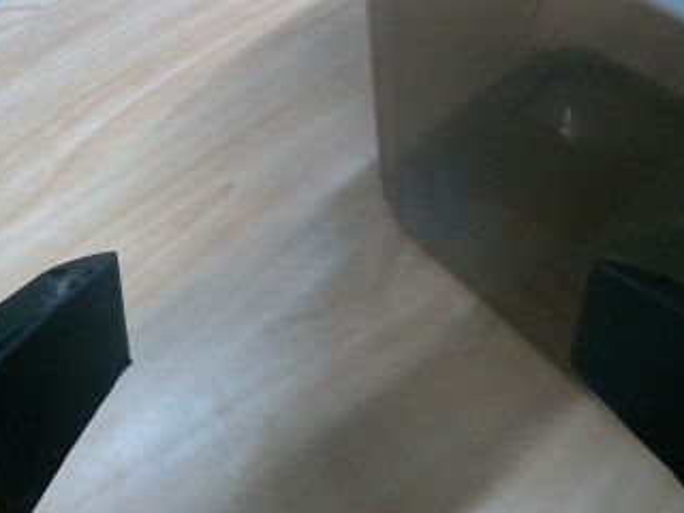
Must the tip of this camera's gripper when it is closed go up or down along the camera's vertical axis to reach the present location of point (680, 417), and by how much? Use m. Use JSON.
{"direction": "down", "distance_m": 0.017}

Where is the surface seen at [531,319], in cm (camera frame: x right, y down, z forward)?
(6.1, 2.1, 15.7)

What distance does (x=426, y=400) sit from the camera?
0.146 meters

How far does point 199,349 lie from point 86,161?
10.2cm

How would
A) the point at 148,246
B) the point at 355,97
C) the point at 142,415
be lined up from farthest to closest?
the point at 355,97 → the point at 148,246 → the point at 142,415

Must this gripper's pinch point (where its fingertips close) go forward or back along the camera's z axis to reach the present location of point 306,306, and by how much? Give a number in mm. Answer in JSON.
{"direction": "forward", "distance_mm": 46}

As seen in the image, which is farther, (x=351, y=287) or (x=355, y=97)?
(x=355, y=97)

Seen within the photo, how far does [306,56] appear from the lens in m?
0.214

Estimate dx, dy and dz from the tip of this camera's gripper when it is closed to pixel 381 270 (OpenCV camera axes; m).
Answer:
(0.013, -0.003, 0.052)

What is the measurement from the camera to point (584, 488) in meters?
0.135

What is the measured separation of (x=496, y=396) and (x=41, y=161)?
0.663 feet

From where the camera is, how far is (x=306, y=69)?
211 millimetres

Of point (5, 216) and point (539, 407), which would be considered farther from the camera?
point (5, 216)

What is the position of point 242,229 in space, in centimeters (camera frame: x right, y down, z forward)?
(-3.8, -1.0, 17.4)

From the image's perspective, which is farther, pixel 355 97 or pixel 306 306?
pixel 355 97

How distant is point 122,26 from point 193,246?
5.48 inches

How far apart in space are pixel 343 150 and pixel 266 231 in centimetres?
4.7

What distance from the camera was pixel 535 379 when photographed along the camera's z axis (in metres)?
0.149

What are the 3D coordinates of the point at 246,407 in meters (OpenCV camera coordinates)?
(-0.030, 0.048, 0.146)

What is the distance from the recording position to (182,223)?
176 mm

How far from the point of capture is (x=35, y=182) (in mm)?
186

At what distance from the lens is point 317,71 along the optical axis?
0.210 metres

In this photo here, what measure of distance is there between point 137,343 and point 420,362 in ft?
0.314

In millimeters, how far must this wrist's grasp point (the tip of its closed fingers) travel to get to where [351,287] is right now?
50

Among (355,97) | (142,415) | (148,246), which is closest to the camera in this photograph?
(142,415)

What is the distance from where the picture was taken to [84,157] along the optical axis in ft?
0.628

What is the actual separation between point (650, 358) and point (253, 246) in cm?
12.6
